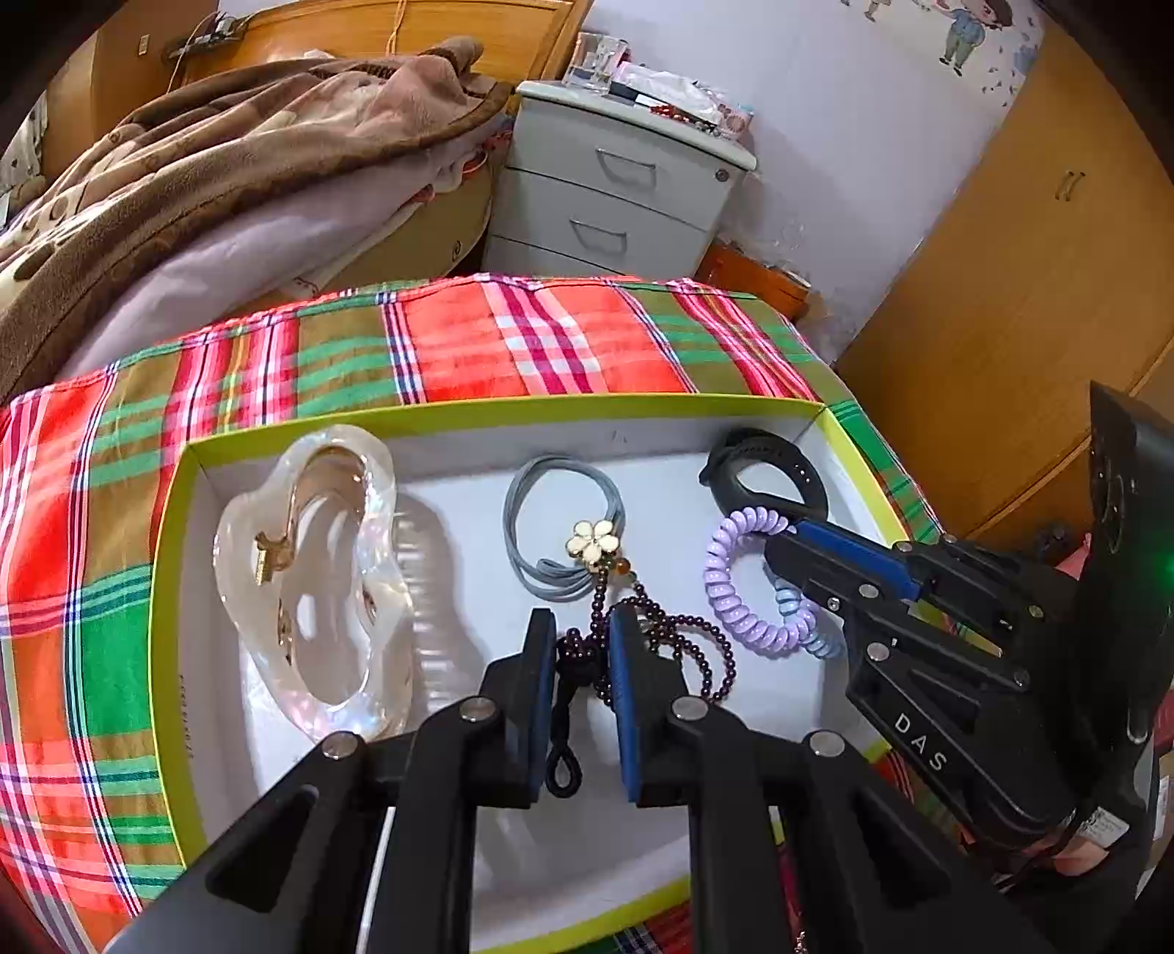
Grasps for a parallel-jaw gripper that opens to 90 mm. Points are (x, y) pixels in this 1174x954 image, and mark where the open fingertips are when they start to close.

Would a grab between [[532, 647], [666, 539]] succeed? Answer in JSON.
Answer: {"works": false, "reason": "slips"}

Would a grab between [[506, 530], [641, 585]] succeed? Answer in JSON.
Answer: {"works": false, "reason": "blocked"}

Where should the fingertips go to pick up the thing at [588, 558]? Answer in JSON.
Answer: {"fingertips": [[506, 619], [635, 509]]}

